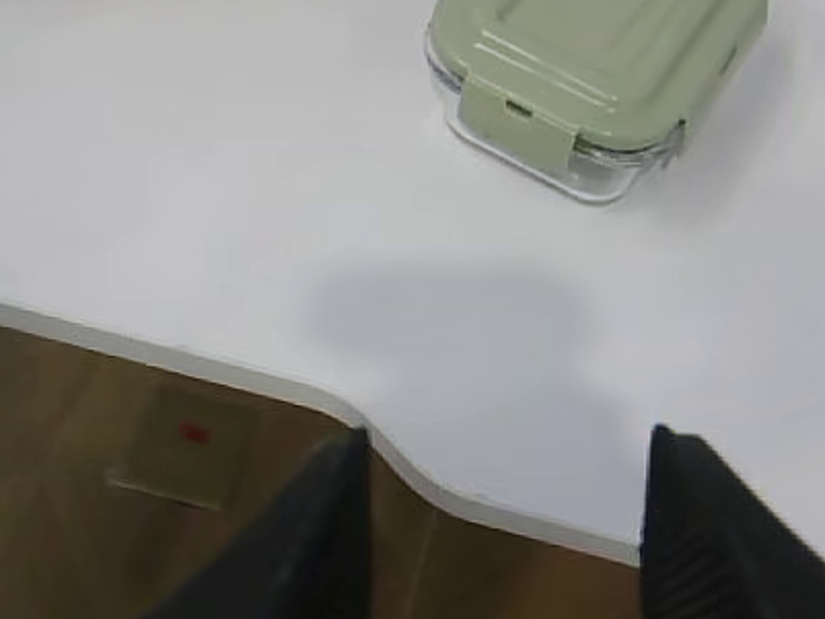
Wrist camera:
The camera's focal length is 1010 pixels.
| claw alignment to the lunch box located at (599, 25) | Right by 4 cm / up by 1 cm |
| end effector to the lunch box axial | 29 cm |
